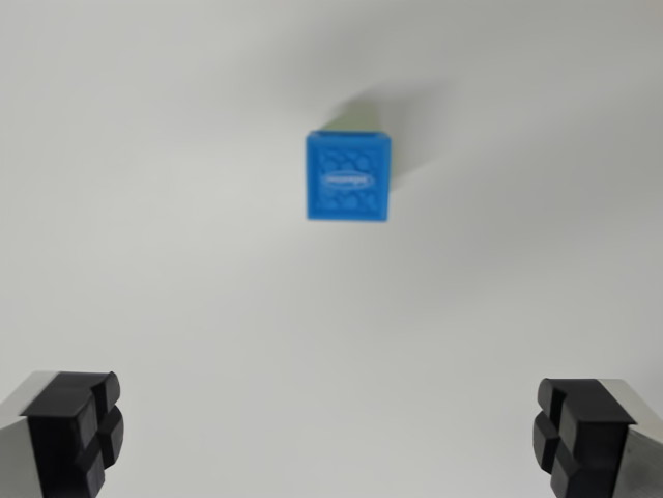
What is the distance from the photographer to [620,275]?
45.9 centimetres

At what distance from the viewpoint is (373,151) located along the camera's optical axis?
0.329 metres

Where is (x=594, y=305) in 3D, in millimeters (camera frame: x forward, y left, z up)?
(468, -225, -49)

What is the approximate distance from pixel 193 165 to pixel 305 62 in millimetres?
124

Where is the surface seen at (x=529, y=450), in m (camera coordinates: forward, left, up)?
(0.516, -0.185, -0.195)

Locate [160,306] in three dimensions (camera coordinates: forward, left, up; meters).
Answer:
(0.475, 0.163, -0.050)

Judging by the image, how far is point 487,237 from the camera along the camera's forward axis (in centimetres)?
45.0

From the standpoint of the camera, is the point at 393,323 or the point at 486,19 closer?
the point at 486,19

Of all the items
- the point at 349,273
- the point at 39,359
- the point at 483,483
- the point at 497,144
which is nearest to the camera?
the point at 497,144

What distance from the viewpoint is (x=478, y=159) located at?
43.0cm

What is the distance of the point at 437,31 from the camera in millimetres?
402

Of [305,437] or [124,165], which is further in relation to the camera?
[305,437]

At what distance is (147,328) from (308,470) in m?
0.212

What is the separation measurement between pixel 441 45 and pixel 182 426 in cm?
41.7

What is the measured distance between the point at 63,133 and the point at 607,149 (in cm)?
44.1

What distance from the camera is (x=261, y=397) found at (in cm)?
50.3

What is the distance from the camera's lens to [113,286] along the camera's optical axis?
47.0cm

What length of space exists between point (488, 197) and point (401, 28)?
0.497 ft

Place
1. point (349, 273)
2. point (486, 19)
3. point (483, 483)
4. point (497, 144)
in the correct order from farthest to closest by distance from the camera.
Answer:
point (483, 483), point (349, 273), point (497, 144), point (486, 19)

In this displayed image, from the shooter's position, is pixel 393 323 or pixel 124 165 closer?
pixel 124 165

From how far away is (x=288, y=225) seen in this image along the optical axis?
0.450m

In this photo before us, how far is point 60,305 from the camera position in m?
0.477

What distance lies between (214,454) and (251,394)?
0.079 meters
